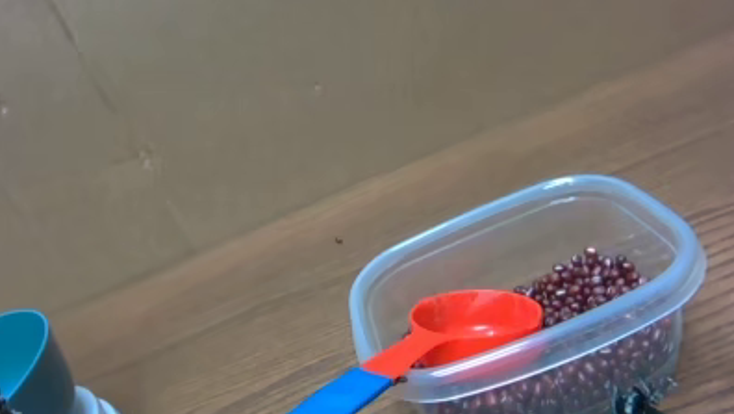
Prompt: Checking: how far is the surface at x=260, y=56 from my camera right now (meters)?
Response: 0.570 metres

Prompt: How far are the surface at x=673, y=145 and the surface at x=197, y=205 from each other (meters)?
Response: 0.436 metres

Prompt: Check: the surface at x=425, y=400 nearer than 0.2 metres to camera?
Response: No

Prompt: Which of the surface at x=673, y=145 and the surface at x=197, y=205 is the camera farther from?
Response: The surface at x=197, y=205

